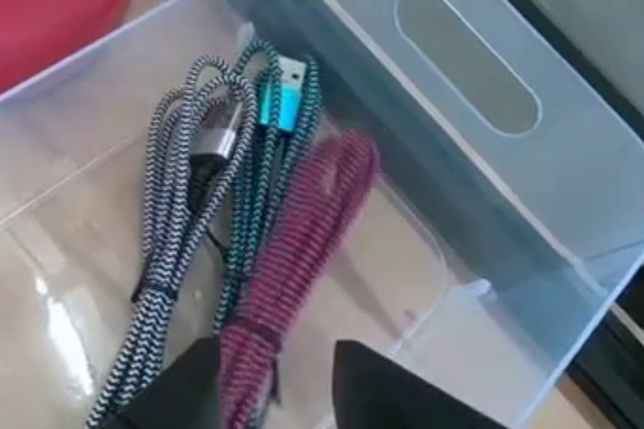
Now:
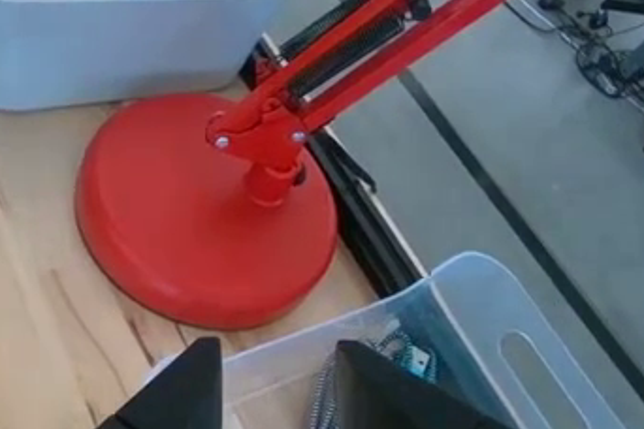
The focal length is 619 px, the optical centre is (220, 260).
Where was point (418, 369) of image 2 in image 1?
[293, 88]
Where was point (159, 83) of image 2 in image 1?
out of view
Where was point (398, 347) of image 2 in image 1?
[261, 64]
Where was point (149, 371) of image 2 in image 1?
out of view
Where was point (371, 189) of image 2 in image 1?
out of view
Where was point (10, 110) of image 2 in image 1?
out of view
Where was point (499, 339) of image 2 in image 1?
[396, 5]
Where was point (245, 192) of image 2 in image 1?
out of view
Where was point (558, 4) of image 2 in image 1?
out of view
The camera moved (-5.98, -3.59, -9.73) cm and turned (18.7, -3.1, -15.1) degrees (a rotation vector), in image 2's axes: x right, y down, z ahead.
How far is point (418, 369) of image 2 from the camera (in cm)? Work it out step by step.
In image 1: (293, 88)
Lens distortion: small
Without the rotation = (293, 88) rotated by (-18.7, 3.1, 15.1) degrees = (340, 320)
Disparity in x = 340 - 418 = -78 px
Pixels from centre = 340 - 220 = 120 px
Depth = (focal length · move right - pixels from centre · move ahead) / disparity = (619 · (-5.98) - 120 · (-9.73)) / (-78) = (-3701.62 - (-1167.6)) / (-78) = -2534.02 / (-78) = 32.5 cm
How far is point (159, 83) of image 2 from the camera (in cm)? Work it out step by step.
In image 1: out of view, so can't triangulate
Depth by eye ≈ 37.9 cm
